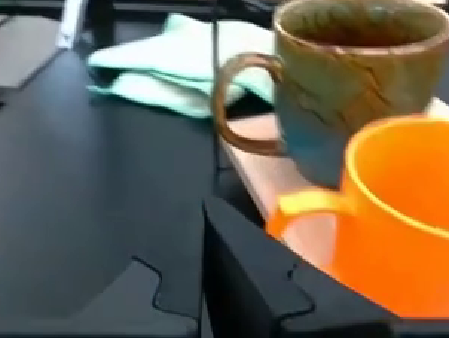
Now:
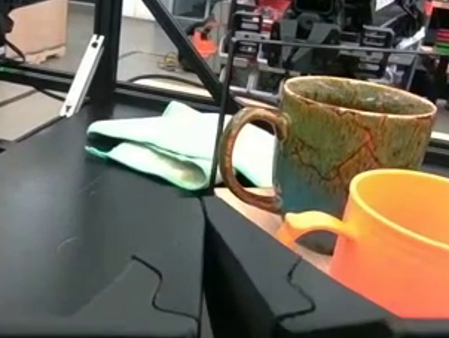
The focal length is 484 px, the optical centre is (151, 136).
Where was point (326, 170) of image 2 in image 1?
[328, 116]
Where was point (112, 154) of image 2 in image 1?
[114, 89]
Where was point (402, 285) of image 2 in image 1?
[405, 267]
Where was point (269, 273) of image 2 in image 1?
on the gripper
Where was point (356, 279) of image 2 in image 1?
[358, 256]
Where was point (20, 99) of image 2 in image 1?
hidden
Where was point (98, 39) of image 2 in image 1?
out of view
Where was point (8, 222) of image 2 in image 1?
[18, 189]
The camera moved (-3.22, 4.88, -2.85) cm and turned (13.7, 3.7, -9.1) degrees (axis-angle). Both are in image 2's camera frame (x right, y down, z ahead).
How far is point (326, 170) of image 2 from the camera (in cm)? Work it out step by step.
Match in image 1: (328, 116)
Lens distortion: small
Without the rotation = (328, 116) rotated by (-13.7, -3.7, 9.1) degrees = (289, 258)
Disparity in y = 258 − 170 = 88 px
Pixels from centre = 258 − 136 = 122 px
Depth = (focal length × move down − pixels from centre × move ahead) ÷ disparity = (484 × 4.88 − 122 × (-2.85)) ÷ 88 = (2361.92 − (-347.7)) ÷ 88 = 2709.62 ÷ 88 = 30.8 cm
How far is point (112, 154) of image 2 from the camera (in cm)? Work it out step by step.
Match in image 1: (114, 89)
Lens distortion: small
Without the rotation = (114, 89) rotated by (-13.7, -3.7, 9.1) degrees = (81, 197)
Disparity in y = 197 − 154 = 43 px
Pixels from centre = 197 − 136 = 61 px
Depth = (focal length × move down − pixels from centre × move ahead) ÷ disparity = (484 × 4.88 − 61 × (-2.85)) ÷ 43 = (2361.92 − (-173.85)) ÷ 43 = 2535.77 ÷ 43 = 59.0 cm
